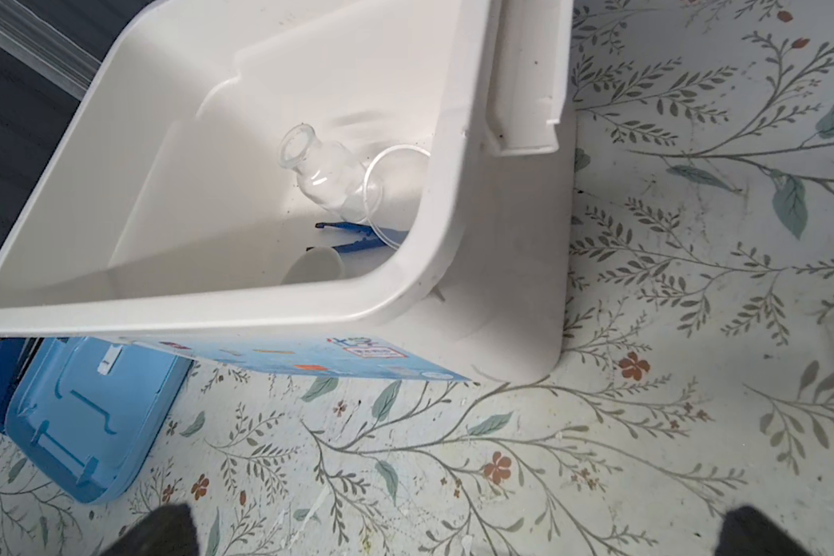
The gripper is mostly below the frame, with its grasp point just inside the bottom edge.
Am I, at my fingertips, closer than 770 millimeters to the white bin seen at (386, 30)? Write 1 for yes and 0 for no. 1
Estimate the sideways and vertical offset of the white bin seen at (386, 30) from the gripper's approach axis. 43 millimeters left; 37 millimeters up
